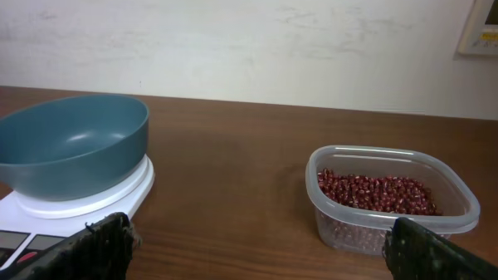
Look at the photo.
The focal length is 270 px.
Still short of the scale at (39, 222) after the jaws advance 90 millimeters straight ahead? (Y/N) Y
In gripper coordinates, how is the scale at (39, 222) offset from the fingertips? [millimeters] 239 millimeters left, 136 millimeters down, 143 millimeters forward
